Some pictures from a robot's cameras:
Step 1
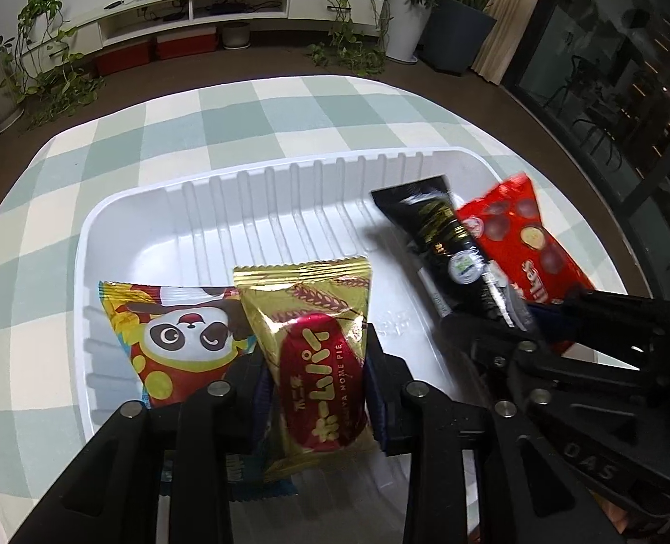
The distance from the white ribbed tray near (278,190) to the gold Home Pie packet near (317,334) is 0.11 m.
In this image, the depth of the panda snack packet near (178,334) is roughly 0.10 m.
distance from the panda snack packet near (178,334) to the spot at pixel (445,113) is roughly 0.34 m
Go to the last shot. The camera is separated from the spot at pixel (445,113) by 0.29 m.
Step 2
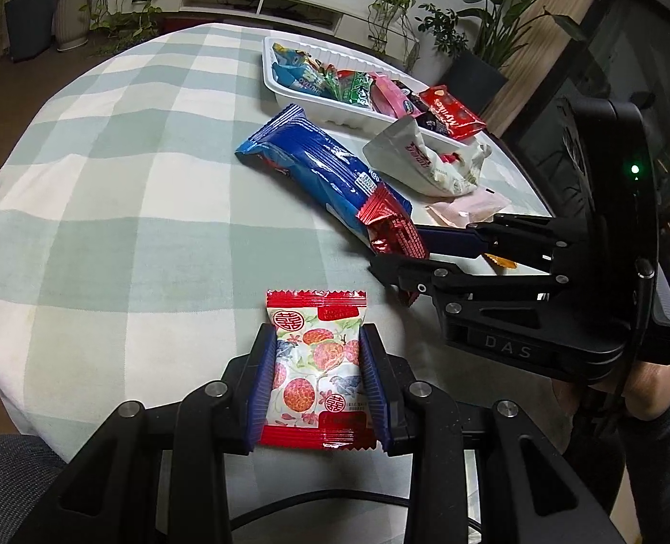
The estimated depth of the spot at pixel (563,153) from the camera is 2.06 m.
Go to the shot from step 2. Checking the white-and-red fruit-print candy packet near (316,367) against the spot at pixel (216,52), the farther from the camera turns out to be the spot at pixel (216,52).
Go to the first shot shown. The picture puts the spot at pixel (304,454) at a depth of 0.08 m.
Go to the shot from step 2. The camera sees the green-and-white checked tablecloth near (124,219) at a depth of 0.13 m.
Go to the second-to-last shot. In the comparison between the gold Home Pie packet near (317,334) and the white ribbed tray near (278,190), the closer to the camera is the gold Home Pie packet.
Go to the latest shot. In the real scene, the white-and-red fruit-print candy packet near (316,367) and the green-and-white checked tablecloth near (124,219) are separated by 0.13 m, point to point.
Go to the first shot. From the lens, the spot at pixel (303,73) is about 1.23 m away.
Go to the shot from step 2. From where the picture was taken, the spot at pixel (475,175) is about 0.27 m away.
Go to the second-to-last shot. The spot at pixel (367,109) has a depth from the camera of 0.26 m.
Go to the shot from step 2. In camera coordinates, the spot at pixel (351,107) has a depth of 0.25 m.
